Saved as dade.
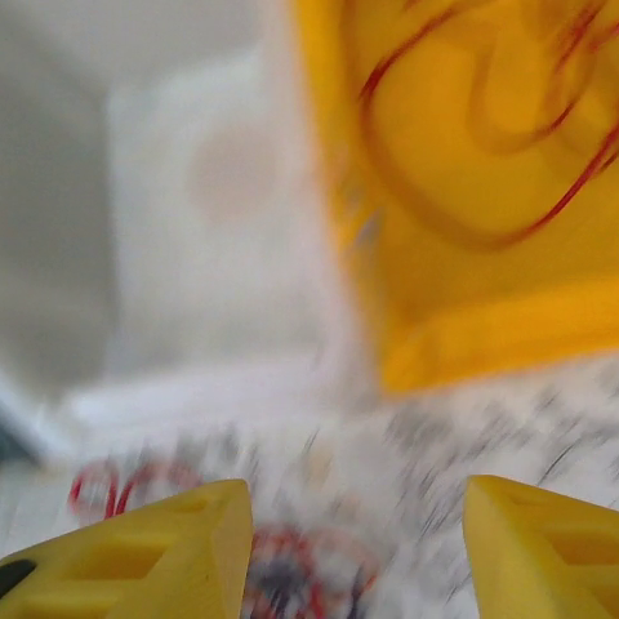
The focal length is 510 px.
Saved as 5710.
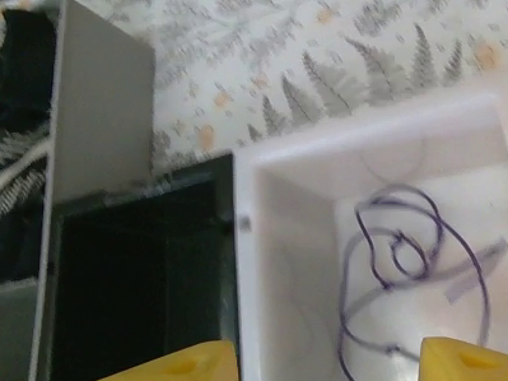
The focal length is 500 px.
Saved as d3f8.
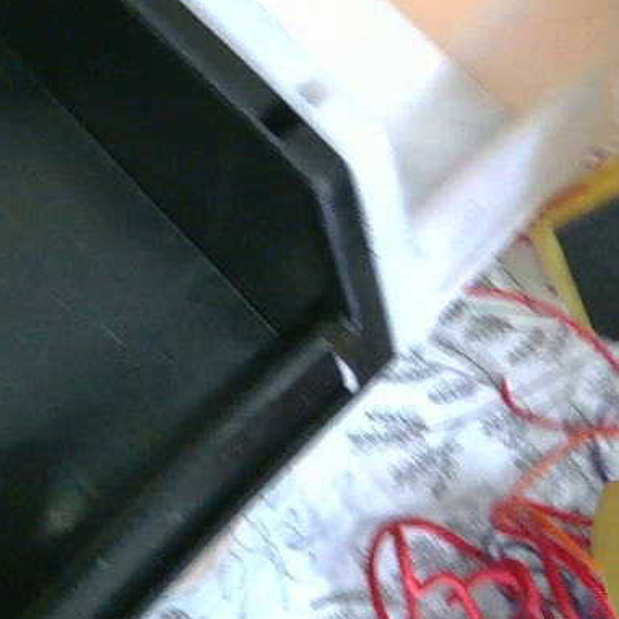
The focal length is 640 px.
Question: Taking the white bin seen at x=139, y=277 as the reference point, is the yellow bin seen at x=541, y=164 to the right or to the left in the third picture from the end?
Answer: Right

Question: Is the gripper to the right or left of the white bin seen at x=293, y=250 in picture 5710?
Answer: Right

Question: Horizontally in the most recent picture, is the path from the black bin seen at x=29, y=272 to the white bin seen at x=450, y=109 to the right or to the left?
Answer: Right

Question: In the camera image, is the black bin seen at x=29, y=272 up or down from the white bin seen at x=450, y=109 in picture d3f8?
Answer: Down

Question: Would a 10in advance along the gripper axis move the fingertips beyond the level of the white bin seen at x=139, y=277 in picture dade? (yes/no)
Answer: Yes

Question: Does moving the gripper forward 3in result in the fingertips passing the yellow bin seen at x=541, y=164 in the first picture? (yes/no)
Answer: No

